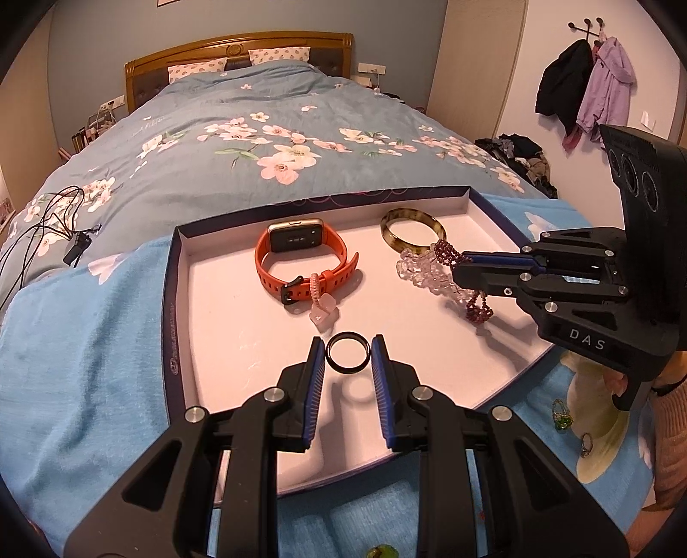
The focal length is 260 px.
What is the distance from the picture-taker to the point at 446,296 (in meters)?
0.19

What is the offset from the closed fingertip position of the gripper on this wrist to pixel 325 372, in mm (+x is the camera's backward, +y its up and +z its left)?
(-12, -19, 12)

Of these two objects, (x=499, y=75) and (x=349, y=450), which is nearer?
(x=349, y=450)

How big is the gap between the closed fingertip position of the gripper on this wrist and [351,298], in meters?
0.05

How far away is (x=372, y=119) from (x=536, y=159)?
113.1 cm

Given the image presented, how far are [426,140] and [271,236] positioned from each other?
0.77 metres

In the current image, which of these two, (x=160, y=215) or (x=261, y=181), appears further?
(x=261, y=181)

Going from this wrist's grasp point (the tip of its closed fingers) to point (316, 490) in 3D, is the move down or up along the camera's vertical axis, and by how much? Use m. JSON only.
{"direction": "down", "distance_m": 0.070}

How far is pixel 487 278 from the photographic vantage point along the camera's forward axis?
141 millimetres

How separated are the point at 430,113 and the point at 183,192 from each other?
2534 millimetres

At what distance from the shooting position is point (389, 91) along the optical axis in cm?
193.7

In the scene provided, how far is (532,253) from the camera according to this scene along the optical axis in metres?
0.14

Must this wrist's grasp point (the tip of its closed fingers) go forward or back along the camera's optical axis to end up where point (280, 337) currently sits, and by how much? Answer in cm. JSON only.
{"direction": "forward", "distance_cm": 2.3}

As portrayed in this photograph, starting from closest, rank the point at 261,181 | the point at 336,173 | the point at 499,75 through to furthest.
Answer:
the point at 261,181 < the point at 336,173 < the point at 499,75

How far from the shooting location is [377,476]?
0.347ft

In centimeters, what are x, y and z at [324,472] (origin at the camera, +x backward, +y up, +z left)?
(-10.4, -9.7, 1.1)

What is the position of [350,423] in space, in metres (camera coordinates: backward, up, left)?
(-0.124, -0.078, -0.002)

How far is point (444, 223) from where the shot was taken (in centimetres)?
25.6

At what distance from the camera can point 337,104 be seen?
0.93 m

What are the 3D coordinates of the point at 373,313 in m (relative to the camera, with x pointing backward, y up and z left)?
(-0.173, -0.025, -0.018)

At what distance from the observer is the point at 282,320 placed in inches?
6.38

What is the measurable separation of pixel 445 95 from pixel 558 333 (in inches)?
99.80

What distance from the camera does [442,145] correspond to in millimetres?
723

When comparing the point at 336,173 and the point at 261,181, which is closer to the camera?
the point at 261,181

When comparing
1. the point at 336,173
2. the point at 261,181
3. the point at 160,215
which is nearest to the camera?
the point at 160,215

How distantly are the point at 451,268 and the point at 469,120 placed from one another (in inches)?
86.65

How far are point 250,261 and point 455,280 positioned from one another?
14.8 centimetres
